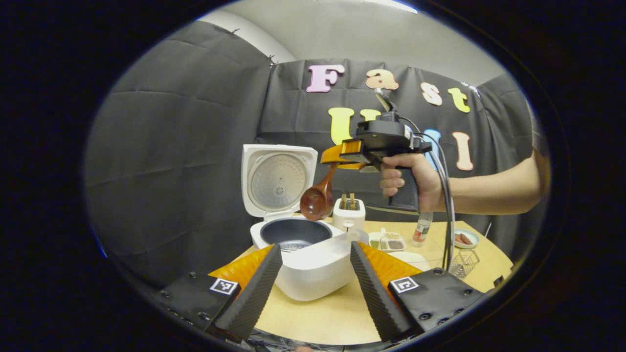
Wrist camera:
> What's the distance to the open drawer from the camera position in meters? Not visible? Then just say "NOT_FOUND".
NOT_FOUND
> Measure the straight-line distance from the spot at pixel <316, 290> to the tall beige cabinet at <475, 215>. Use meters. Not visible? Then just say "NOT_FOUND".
NOT_FOUND
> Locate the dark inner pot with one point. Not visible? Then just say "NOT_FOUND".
<295, 233>
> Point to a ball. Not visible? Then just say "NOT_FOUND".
NOT_FOUND
